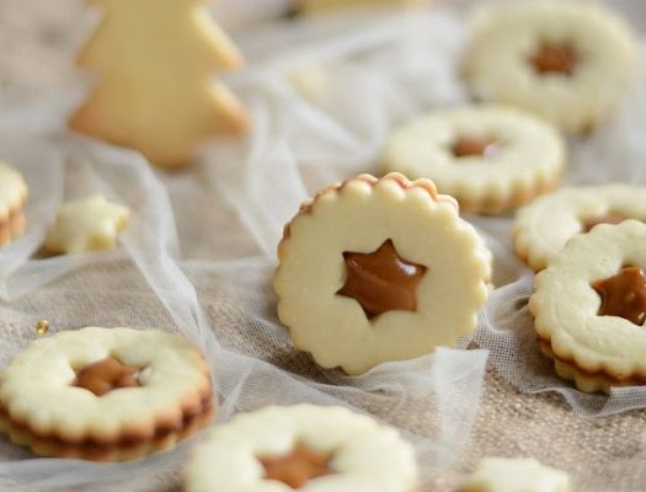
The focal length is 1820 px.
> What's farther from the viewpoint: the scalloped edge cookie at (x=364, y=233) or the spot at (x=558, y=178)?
spot at (x=558, y=178)
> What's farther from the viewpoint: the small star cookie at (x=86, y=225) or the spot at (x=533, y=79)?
spot at (x=533, y=79)
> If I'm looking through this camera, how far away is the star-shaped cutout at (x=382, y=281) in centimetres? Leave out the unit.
41.3
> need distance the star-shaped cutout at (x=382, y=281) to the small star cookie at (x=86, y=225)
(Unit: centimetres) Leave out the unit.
9.3
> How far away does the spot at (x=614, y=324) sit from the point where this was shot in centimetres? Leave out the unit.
42.0
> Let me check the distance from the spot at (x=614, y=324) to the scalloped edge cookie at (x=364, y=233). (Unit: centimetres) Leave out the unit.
6.2
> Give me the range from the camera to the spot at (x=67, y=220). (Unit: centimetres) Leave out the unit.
47.0
